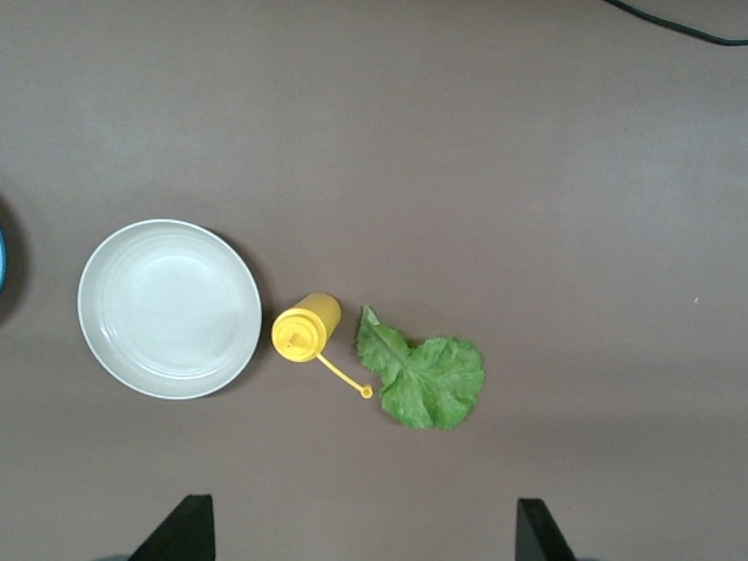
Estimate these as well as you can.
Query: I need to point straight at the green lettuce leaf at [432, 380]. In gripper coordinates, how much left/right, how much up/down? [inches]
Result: Shift 1.8 inches right and 2.1 inches down.
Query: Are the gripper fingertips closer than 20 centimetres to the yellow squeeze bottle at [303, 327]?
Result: nope
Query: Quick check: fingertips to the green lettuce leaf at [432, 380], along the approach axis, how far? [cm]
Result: The green lettuce leaf at [432, 380]: 41.4 centimetres.
